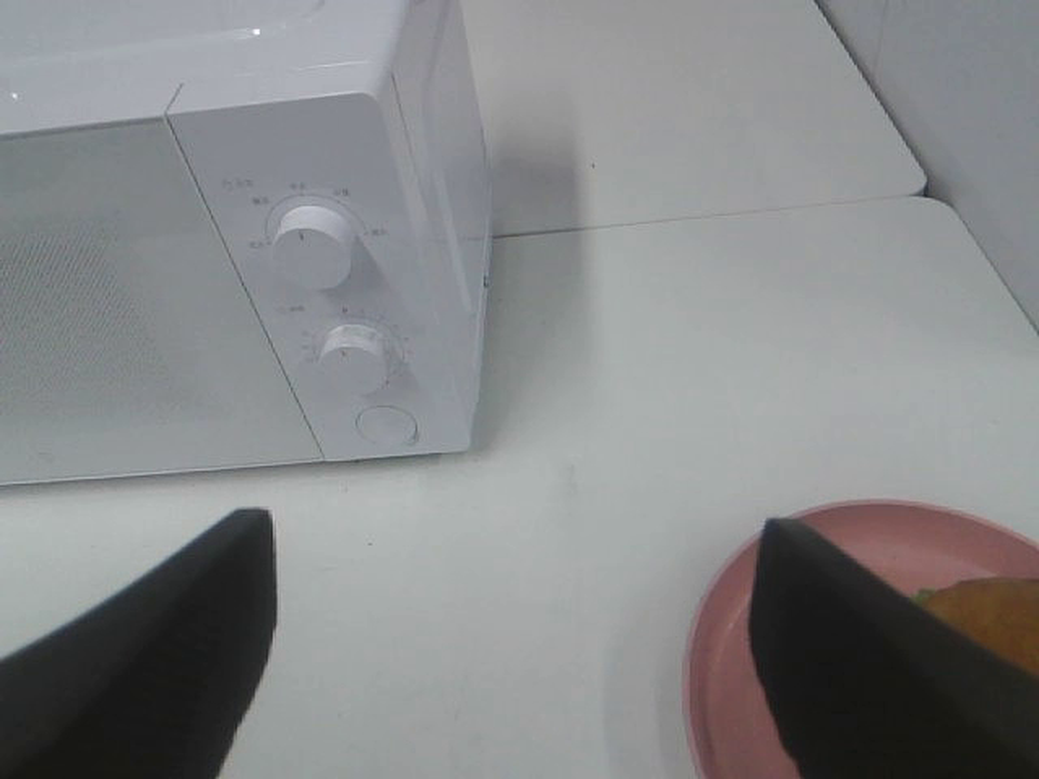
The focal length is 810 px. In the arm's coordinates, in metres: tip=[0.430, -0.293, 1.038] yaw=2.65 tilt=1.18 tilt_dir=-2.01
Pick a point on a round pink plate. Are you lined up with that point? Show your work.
Round pink plate: at (724, 666)
Spot straight below the gripper: below the image
Gap right in the image ≈ 0.071 m
Gap up in the image ≈ 0.114 m
Image right, in the arm's axes = (cos(yaw), sin(yaw)) = (cos(2.65), sin(2.65)) = (-0.882, 0.472)
Image up, in the arm's axes = (-sin(yaw), cos(yaw)) = (-0.472, -0.882)
Move = gap right × image right + gap up × image up = 0.071 × (-0.882, 0.472) + 0.114 × (-0.472, -0.882) = (-0.116, -0.067) m
New position = tip + move = (0.430, -0.293) + (-0.116, -0.067) = (0.314, -0.360) m
Length of the move = √((-0.116)² + (-0.067)²) = 0.134 m
Lined up (within 0.02 m)? 0.134 ≥ 0.02, so no
